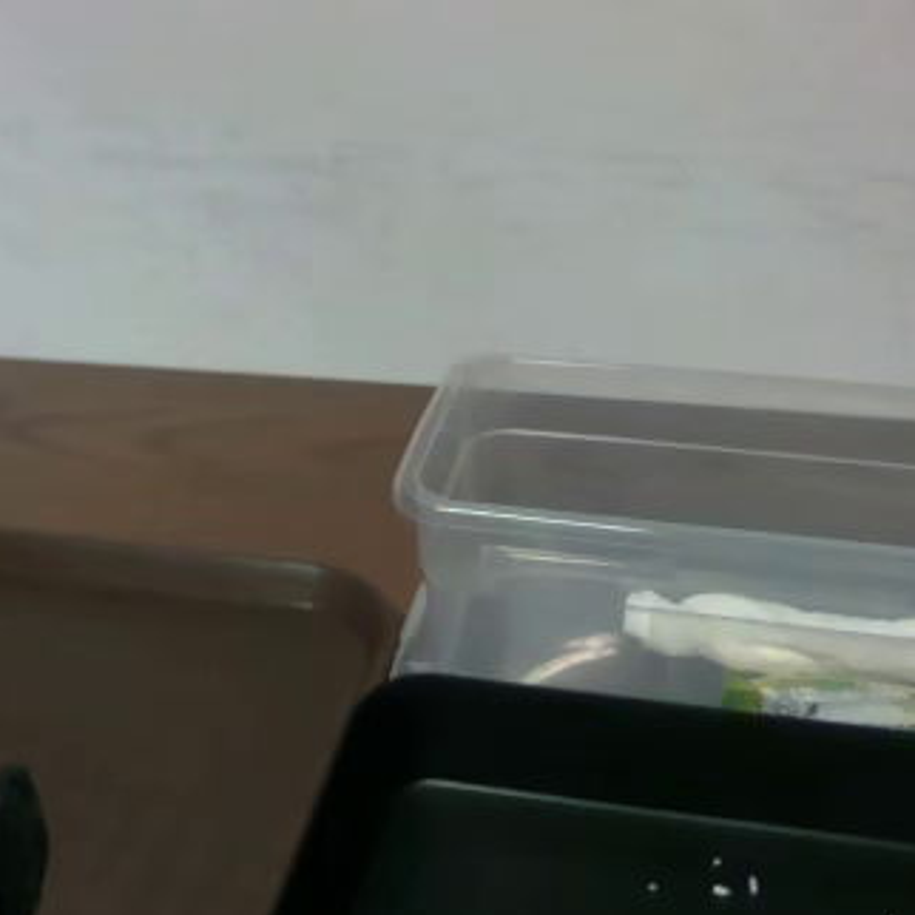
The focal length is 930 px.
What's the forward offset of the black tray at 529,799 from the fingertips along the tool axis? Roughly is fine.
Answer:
17 cm forward.
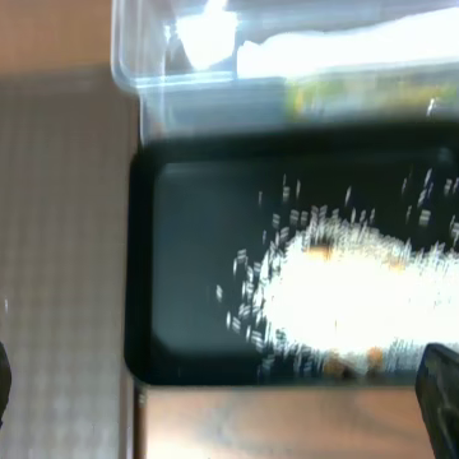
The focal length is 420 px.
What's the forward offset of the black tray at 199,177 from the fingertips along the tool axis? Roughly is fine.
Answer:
27 cm forward.
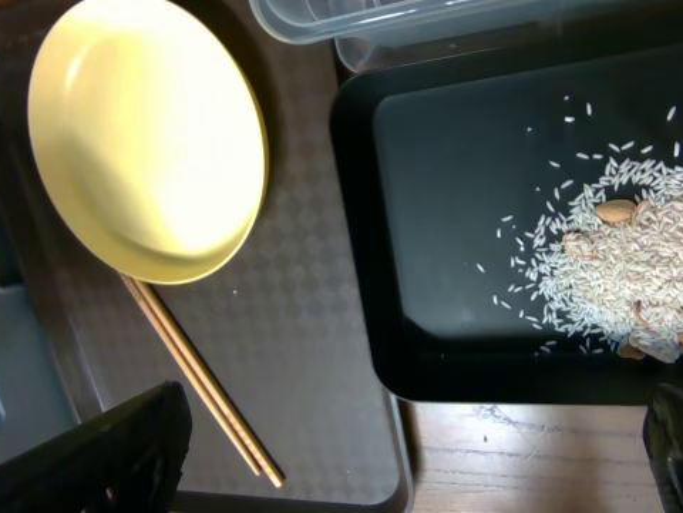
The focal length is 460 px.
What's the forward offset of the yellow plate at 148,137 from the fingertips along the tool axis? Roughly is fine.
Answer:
25 cm forward.
